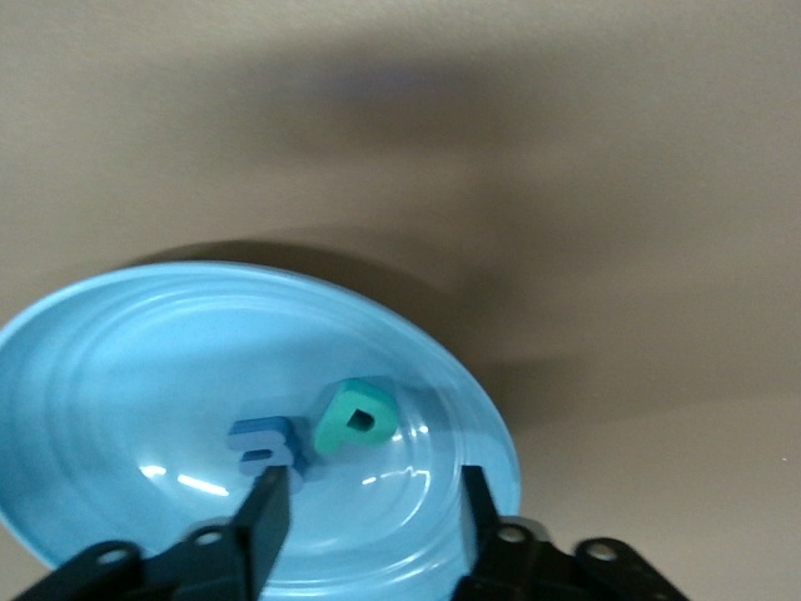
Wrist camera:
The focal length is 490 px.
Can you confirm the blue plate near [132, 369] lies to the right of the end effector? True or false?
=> False.
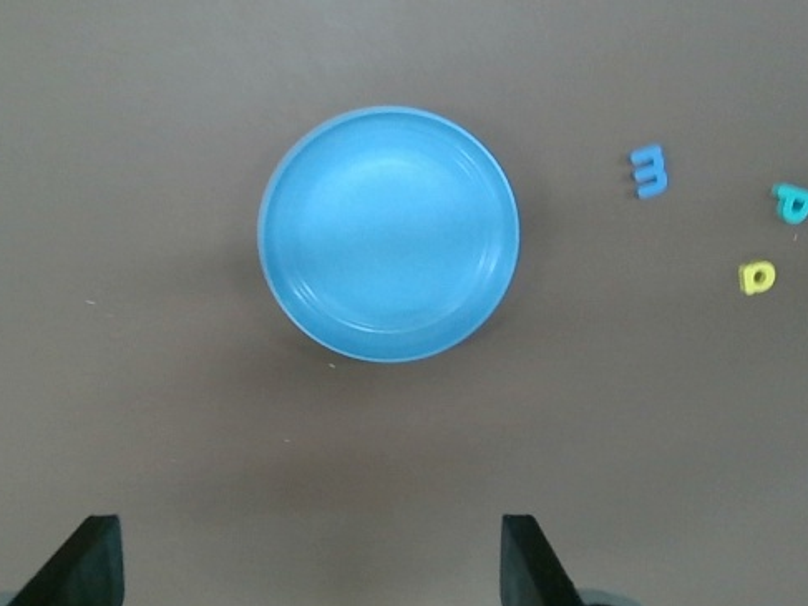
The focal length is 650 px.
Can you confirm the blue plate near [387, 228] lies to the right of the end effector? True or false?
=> True.
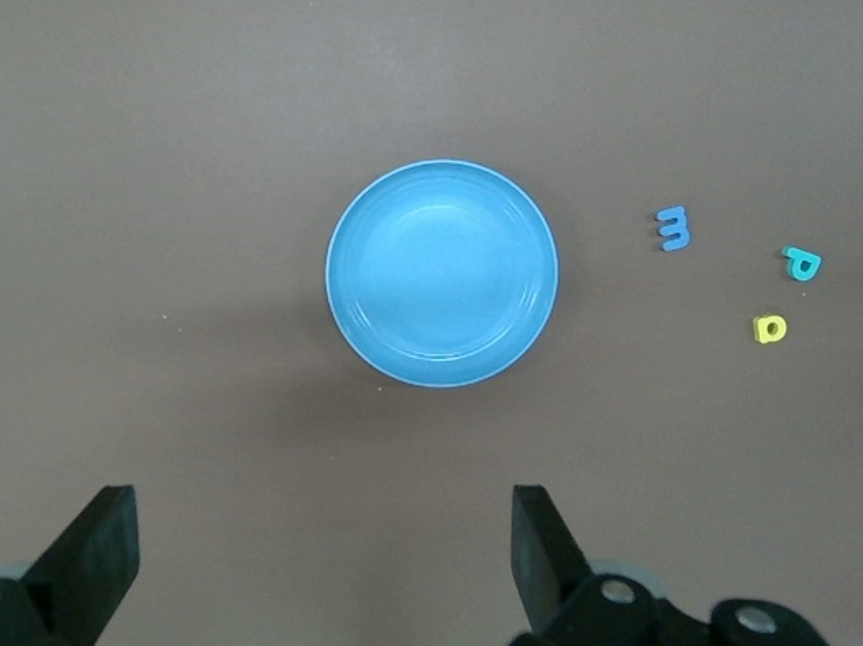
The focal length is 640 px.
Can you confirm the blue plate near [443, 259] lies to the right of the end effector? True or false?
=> True.
